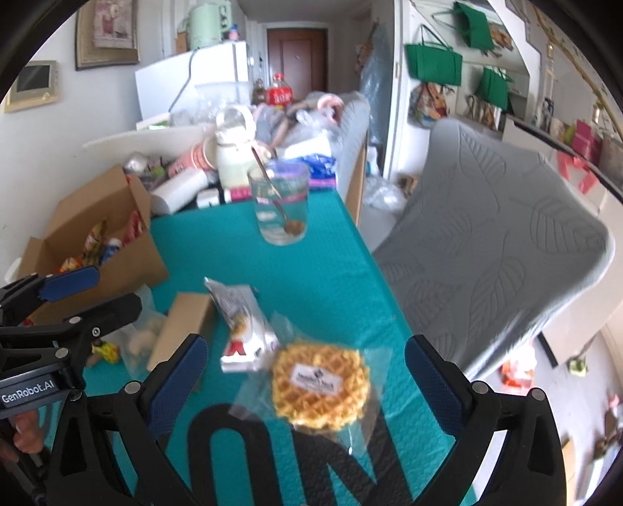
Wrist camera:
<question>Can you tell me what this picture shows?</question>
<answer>A gripper reaches over a cluttered table with a teal covering, holding a packaged waffle, a glass with a spoon in it and an open cardboard box, with a grey-covered chair beside it.</answer>
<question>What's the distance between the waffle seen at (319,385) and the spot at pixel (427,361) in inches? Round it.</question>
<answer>Around 5 inches, point to point.</answer>
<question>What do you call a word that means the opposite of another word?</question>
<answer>A word with the opposite meaning is called an antonym.</answer>
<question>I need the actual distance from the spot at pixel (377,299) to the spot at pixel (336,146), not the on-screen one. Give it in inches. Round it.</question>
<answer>Looks like 14 inches.</answer>
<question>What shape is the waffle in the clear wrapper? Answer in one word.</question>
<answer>Round</answer>
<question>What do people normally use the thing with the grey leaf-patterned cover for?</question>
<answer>Sitting on</answer>
